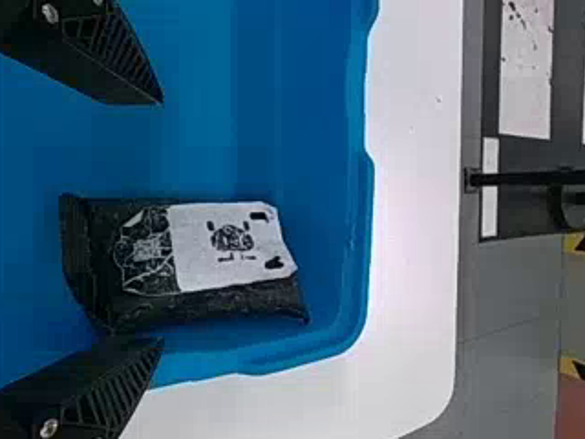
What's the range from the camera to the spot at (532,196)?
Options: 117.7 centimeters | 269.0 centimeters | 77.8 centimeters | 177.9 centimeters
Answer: 177.9 centimeters
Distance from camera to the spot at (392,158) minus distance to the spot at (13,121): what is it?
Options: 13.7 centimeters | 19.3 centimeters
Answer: 13.7 centimeters
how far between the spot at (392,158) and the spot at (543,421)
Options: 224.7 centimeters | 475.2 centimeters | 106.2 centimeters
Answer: 224.7 centimeters
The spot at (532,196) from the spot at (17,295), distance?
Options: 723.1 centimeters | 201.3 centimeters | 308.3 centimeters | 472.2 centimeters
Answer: 201.3 centimeters
